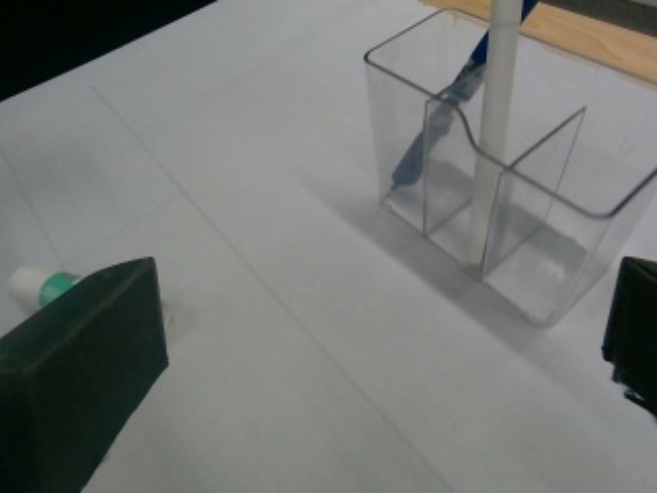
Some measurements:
Work out how far the surface at <202, 229> is from the camera's viewpoint. Answer in centimetres.

29.8 cm

Work out how far the blue pen at <428, 140> is from the camera's viewpoint. Answer in centimetres.

20.3 cm

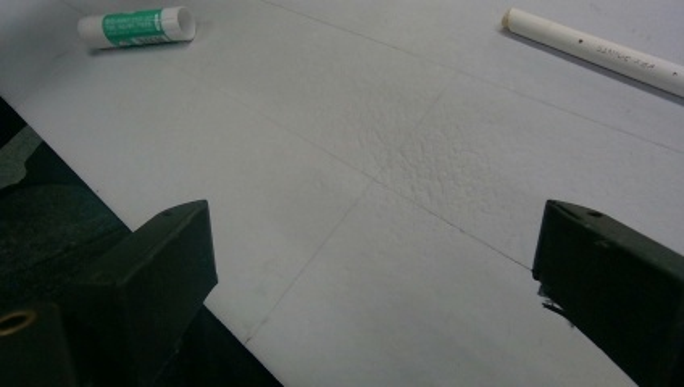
Work out how far the green-and-white glue stick at <136, 26> is from the camera's viewpoint. Answer in centimetres.

28.1 cm

Work out how far the white cylindrical stick at <594, 52> is from the camera's viewpoint. Answer in centimetres.

19.8 cm

